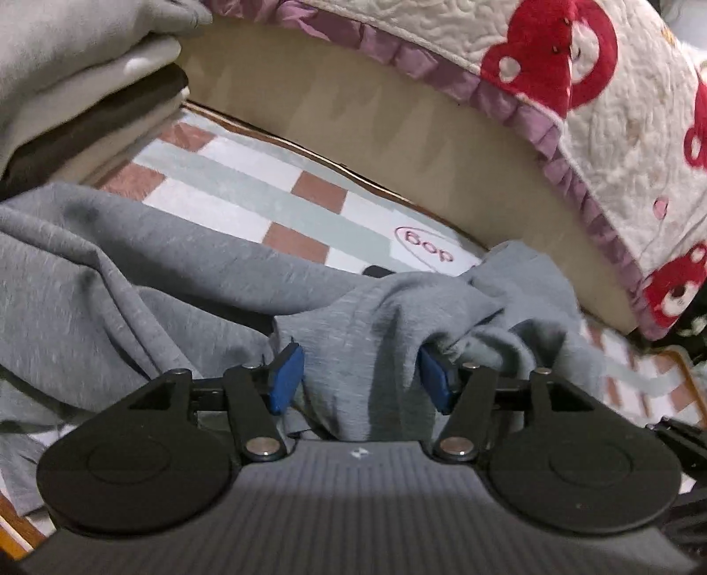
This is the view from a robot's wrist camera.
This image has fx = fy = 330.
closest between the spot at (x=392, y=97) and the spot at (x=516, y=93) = the spot at (x=516, y=93)
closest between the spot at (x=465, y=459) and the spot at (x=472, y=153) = the spot at (x=465, y=459)
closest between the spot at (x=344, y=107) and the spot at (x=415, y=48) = the spot at (x=415, y=48)
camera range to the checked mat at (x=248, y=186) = 0.40 meters
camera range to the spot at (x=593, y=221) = 0.43 meters
